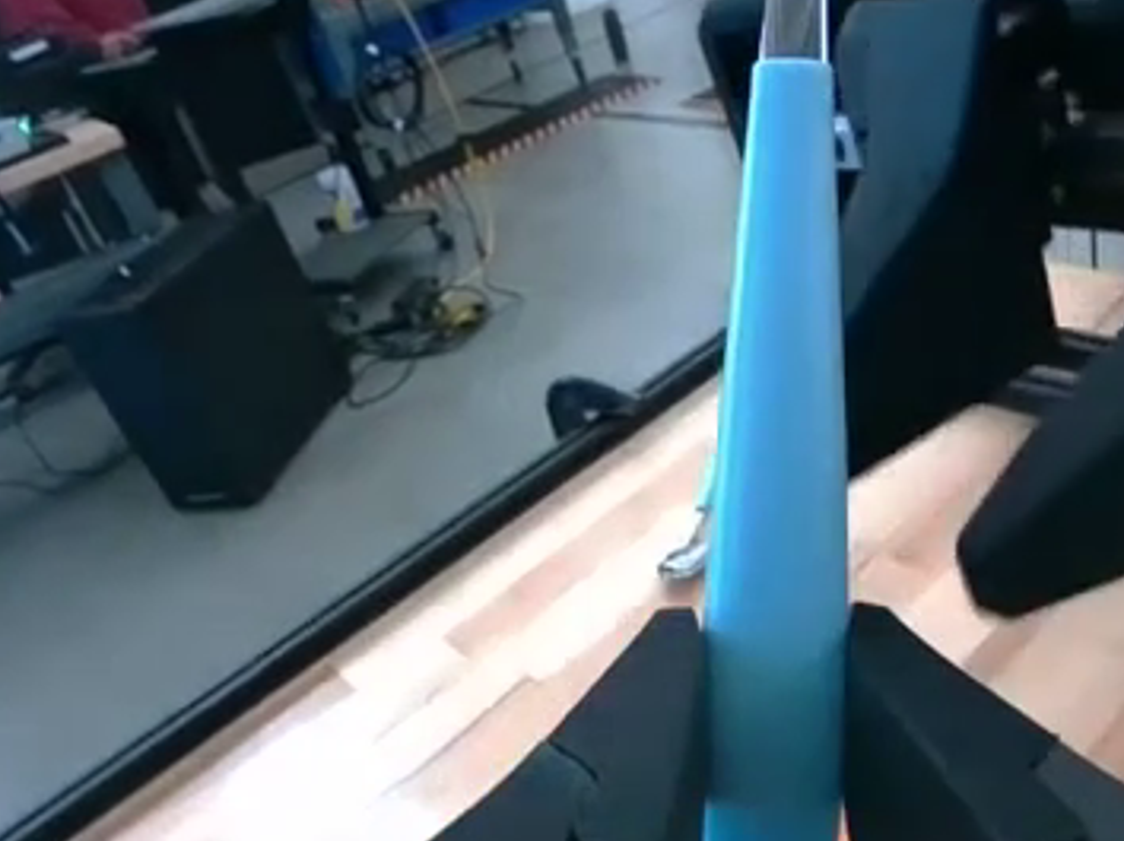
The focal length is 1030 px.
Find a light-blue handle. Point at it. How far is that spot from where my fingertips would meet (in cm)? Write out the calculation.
Where the fingertips would meet: at (771, 656), depth ≈ 11.0 cm
Light-blue handle: at (776, 614), depth ≈ 9.9 cm
Forward = object depth - fingertip depth = 9.9 - 11.0 = -1.1 cm
Right of the fingertips ≈ 0.0 cm
Down from the fingertips ≈ -0.6 cm
Straight-line distance = √(forward² + right² + down²) = √((-1.1)² + 0.0² + (-0.6)²) = 1.3 cm
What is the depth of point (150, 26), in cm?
308.2
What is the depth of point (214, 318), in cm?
260.5
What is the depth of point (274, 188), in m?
4.002
